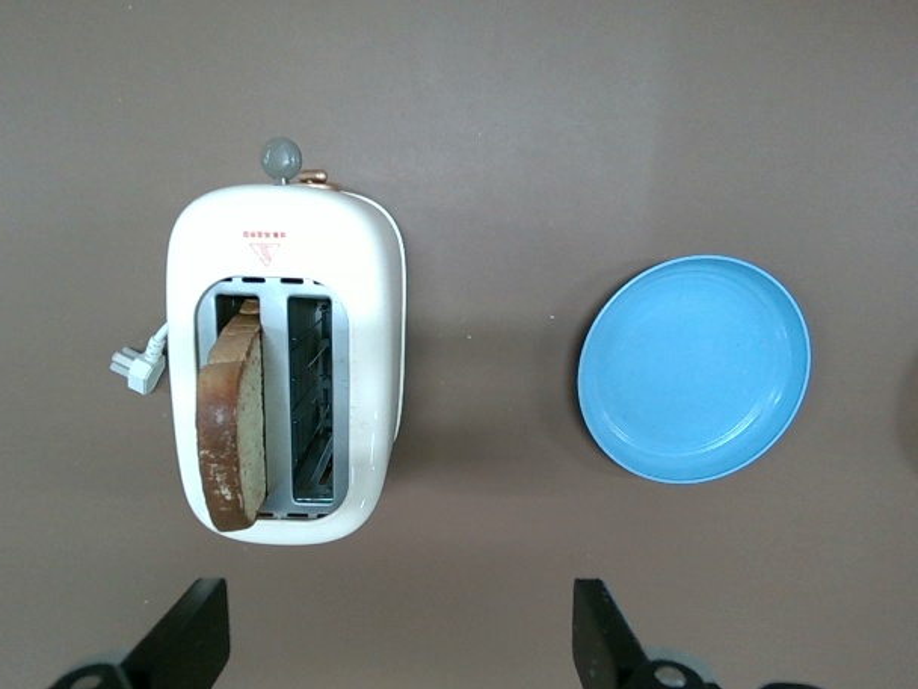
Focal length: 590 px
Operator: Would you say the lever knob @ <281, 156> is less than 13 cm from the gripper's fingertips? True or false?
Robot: False.
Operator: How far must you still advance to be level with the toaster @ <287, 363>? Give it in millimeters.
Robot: 187
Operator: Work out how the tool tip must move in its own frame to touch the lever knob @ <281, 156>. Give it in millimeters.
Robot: left: 81 / up: 169 / forward: 187
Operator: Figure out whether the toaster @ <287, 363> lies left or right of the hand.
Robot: left
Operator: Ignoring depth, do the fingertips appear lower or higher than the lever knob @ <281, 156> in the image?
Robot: Lower.
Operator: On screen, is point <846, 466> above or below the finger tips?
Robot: Above.
